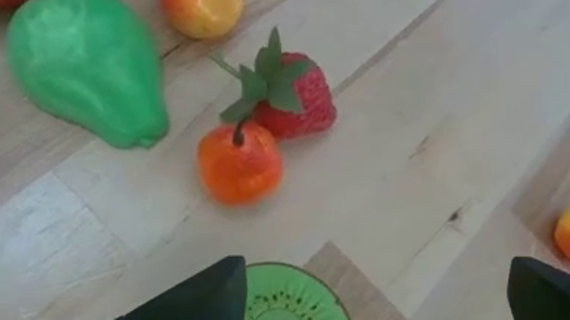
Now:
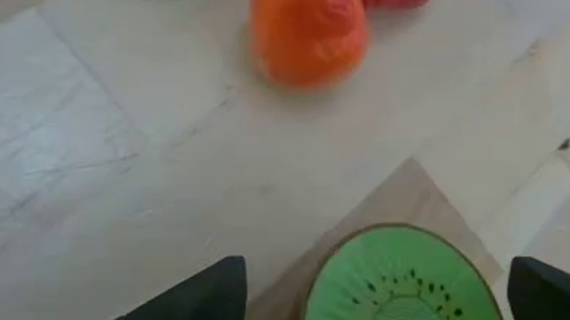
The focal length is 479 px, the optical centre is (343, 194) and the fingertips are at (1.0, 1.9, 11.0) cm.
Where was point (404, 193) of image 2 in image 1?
[324, 269]
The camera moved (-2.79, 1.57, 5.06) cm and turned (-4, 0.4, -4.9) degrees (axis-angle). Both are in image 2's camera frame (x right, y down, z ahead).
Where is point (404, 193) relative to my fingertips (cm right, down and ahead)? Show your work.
Match in image 1: (324, 269)
Lens distortion: small
Without the rotation = (324, 269) rotated by (4, -0.4, 4.9) degrees = (316, 233)
Shift in x = 316 - 404 = -88 px
Pixels from centre = 316 - 343 = -27 px
Depth = (focal length * move right - pixels from centre * move ahead) / shift = (479 * (-2.79) - (-27) * 5.06) / (-88) = (-1336.41 - (-136.62)) / (-88) = -1199.79 / (-88) = 13.6 cm
Right of the camera = (x - centre x) * depth / focal length = (404 - 343) * 13.6 / 479 = 1.7 cm
Down from the camera = (y - centre y) * depth / focal length = (193 - 194) * 13.6 / 479 = 0.0 cm
From the fingertips = (right, down, depth) - fingertips = (1.7, 0.0, 13.6) - (1.0, 1.9, 11.0) = (0.7, -1.9, 2.6) cm
Would the fingertips close on that exact spot? no
